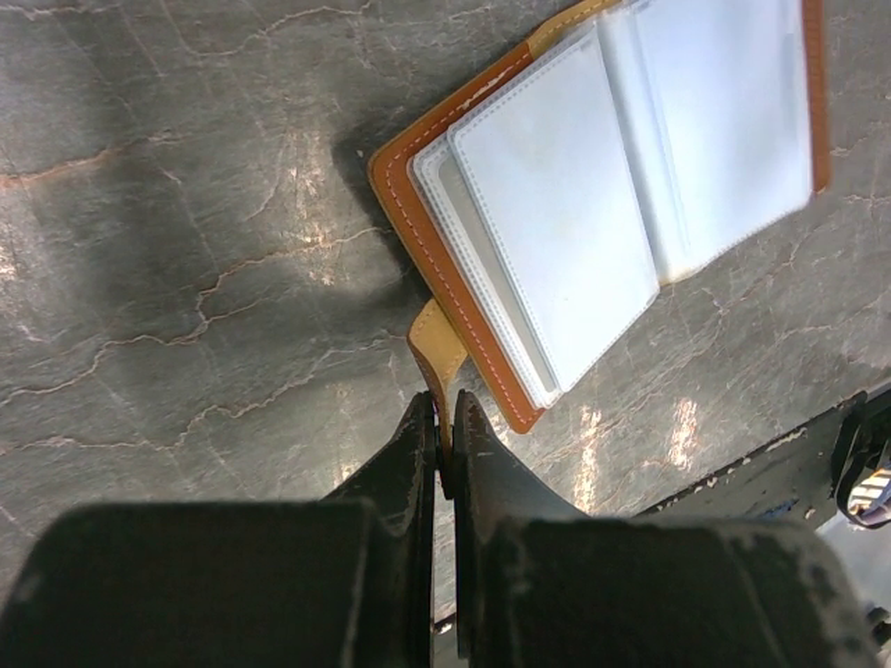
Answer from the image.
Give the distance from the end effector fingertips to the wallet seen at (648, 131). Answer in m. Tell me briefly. 0.104 metres, roughly.
